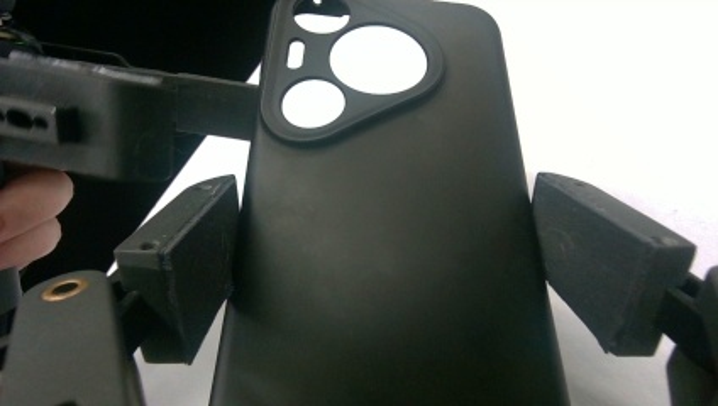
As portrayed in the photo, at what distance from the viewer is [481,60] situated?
10.1 centimetres

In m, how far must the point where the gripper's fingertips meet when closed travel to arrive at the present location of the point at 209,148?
0.36

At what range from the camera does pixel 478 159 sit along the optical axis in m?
0.09

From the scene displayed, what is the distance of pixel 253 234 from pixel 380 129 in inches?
1.51

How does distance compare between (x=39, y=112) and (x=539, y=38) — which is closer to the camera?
(x=39, y=112)

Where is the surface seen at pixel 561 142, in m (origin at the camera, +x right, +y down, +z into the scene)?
(0.093, -0.027, 0.167)

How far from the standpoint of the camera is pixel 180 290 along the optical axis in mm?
62

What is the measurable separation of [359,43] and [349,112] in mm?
24

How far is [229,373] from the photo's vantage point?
0.241 feet

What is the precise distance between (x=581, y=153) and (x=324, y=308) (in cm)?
14.1

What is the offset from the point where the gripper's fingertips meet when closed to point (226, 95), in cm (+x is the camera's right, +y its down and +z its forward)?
(-6.4, -5.1, 4.1)

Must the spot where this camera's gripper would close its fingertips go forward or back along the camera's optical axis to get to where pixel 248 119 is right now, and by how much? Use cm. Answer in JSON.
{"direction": "forward", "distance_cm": 4.5}

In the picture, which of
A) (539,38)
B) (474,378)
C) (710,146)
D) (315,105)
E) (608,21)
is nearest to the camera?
(474,378)

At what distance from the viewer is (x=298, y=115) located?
0.297ft

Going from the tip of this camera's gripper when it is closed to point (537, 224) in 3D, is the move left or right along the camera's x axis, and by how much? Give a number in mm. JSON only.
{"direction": "right", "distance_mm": 34}

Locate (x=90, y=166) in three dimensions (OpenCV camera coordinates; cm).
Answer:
(-6.3, -0.8, 8.5)

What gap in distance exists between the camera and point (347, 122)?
0.09 meters

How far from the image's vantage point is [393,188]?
83 millimetres

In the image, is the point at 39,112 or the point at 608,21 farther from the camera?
the point at 608,21

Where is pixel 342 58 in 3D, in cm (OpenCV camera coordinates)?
(-0.4, -3.8, 9.8)

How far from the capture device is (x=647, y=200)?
0.442ft

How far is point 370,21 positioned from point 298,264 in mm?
70

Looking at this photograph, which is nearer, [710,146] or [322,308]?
[322,308]

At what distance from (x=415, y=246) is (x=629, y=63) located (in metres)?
0.16

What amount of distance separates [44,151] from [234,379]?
0.07m

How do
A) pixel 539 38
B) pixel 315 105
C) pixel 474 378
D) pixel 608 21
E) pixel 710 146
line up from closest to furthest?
pixel 474 378
pixel 315 105
pixel 710 146
pixel 608 21
pixel 539 38

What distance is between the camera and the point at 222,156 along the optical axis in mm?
382
